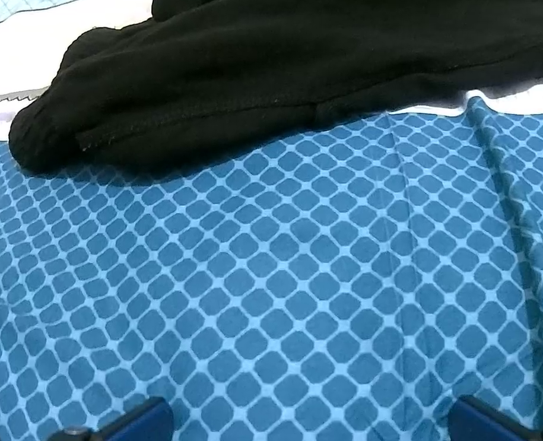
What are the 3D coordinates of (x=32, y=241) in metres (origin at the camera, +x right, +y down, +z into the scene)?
(-0.110, 0.005, 0.183)

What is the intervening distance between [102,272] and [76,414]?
0.192 feet

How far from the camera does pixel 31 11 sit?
458 millimetres

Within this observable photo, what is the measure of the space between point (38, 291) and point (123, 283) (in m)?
0.039

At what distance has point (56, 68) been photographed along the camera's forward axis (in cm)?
29.3

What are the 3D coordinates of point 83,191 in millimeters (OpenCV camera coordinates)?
(-91, -17, 201)

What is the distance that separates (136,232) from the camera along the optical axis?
181 millimetres

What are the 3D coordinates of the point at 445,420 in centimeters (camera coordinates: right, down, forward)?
(5.2, 5.9, 11.6)

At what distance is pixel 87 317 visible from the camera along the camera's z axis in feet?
0.502

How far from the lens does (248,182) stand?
7.64 inches

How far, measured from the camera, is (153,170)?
203 mm

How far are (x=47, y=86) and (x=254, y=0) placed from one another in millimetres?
150

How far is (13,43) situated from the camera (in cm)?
37.3

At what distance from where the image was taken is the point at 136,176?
0.204m

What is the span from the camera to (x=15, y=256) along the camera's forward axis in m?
0.178
